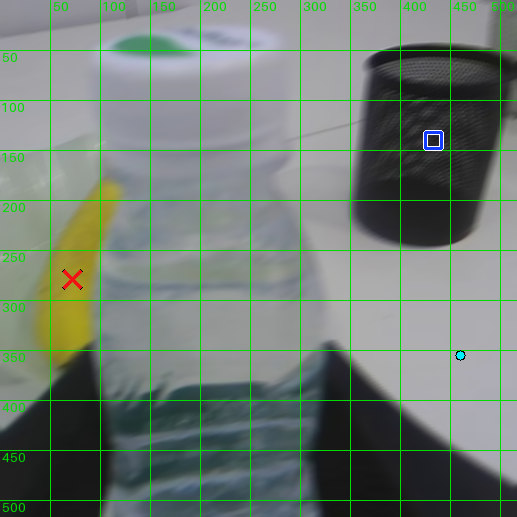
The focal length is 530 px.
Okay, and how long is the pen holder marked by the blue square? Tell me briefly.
Roughly 129 mm at its longest.
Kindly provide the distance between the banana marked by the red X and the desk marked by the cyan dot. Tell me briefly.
About 192 mm, straight-line.
